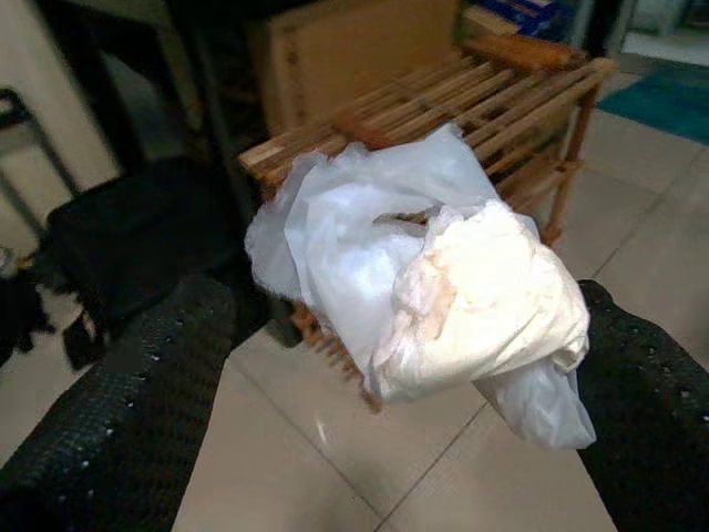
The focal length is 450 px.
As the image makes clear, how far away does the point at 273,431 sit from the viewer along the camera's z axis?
0.830 m

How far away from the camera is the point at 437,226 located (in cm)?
8.1

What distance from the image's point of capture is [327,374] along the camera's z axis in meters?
0.894

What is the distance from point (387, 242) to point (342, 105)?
2.428 ft

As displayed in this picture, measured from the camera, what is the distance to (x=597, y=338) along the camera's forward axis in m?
0.076

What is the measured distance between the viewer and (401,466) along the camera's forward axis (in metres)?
0.766

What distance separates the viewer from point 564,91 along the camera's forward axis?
0.688m

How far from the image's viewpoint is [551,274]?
72 mm

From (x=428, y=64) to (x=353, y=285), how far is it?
902mm

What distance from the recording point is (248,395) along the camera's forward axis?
0.883 metres

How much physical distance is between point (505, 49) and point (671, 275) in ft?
1.934

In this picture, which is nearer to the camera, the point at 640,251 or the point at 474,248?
the point at 474,248

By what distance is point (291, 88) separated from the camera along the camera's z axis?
68.8 cm

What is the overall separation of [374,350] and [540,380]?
0.094ft

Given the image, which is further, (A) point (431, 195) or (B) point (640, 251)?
(B) point (640, 251)

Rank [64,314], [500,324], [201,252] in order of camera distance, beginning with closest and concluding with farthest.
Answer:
[500,324] → [201,252] → [64,314]

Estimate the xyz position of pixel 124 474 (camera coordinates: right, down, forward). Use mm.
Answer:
(-31, 29, 60)

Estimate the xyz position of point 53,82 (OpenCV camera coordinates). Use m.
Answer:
(-0.701, -0.414, 1.043)

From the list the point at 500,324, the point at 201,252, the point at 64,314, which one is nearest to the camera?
the point at 500,324

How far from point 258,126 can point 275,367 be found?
1.597 feet

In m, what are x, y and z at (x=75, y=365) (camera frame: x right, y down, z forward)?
(-0.589, 0.221, 0.945)

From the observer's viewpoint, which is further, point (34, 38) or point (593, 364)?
point (34, 38)

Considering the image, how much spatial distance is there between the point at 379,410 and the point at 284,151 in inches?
19.48
